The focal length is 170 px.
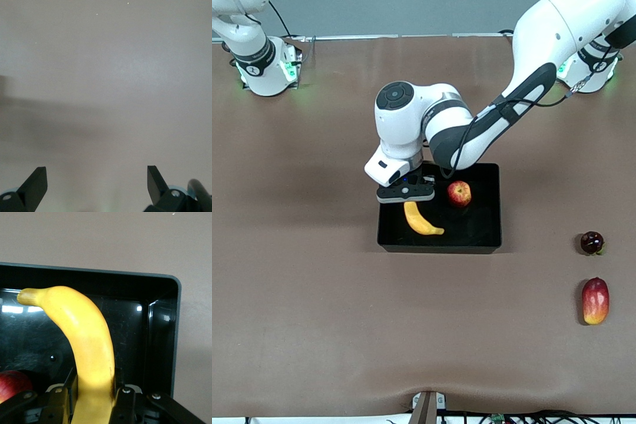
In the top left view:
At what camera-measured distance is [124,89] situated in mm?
621

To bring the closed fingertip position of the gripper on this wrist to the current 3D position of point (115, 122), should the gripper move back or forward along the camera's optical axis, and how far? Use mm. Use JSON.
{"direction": "forward", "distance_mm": 474}

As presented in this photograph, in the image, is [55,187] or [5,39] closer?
[5,39]

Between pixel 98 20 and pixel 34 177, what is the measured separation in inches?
23.01

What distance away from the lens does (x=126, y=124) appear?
2.092ft

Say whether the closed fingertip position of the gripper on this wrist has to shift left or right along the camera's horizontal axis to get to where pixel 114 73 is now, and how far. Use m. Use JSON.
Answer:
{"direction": "right", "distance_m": 0.038}

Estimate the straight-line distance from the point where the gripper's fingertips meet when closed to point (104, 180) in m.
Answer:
0.56

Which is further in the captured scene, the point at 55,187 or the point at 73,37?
the point at 55,187

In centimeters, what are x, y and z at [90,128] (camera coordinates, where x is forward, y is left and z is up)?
(64.5, 5.9, -8.4)

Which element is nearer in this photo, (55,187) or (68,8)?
(68,8)

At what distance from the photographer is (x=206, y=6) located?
0.57 m

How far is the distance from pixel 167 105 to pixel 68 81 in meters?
0.37

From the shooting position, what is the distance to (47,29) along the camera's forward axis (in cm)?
60.5

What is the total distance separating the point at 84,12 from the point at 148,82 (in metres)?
0.33

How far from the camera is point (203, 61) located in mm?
596

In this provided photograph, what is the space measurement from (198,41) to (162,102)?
245mm

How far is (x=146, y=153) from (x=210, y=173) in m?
0.26

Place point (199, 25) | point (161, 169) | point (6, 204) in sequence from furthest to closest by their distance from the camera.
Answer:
1. point (161, 169)
2. point (199, 25)
3. point (6, 204)

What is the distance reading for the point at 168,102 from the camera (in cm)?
62.1

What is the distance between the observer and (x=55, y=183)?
2.231 ft

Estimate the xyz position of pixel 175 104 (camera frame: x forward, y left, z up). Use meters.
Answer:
(0.620, -0.254, 0.006)

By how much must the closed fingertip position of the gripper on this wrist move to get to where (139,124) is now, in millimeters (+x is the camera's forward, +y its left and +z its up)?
(472, -131, -9)

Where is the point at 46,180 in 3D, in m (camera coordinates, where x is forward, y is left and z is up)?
(0.157, 0.055, -0.069)

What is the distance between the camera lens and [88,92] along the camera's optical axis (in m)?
0.63

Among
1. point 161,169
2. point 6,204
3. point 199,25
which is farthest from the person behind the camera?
point 161,169

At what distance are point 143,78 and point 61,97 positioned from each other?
0.31m

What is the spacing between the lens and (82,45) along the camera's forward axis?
1.992ft
